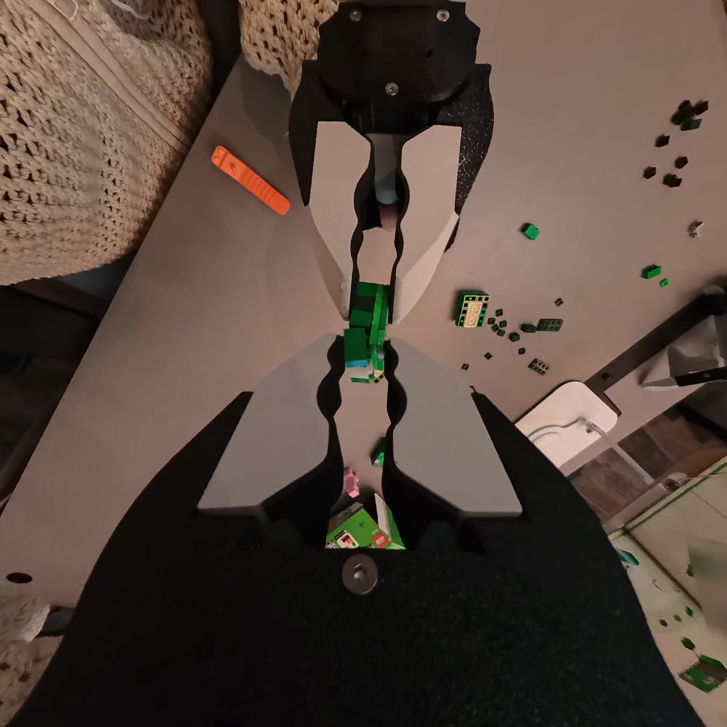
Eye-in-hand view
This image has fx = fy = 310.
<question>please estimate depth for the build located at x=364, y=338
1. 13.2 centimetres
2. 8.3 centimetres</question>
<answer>1</answer>
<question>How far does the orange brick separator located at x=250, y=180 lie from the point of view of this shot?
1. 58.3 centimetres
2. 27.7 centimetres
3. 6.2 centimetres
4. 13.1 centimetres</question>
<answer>2</answer>
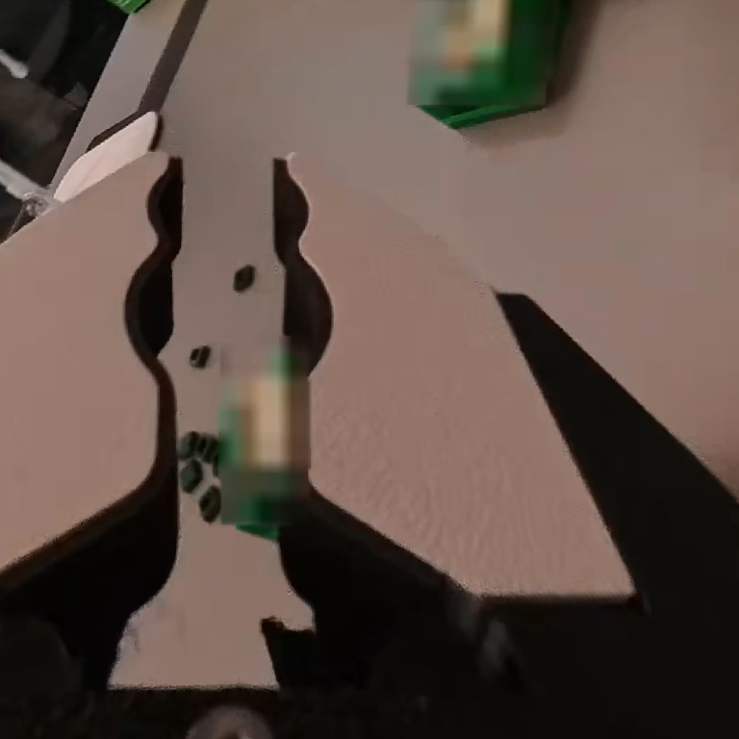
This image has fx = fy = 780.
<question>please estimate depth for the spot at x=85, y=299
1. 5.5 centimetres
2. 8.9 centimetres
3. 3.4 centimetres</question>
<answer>2</answer>
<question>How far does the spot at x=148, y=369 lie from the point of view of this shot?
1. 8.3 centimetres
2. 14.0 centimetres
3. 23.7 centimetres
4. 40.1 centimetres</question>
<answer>1</answer>
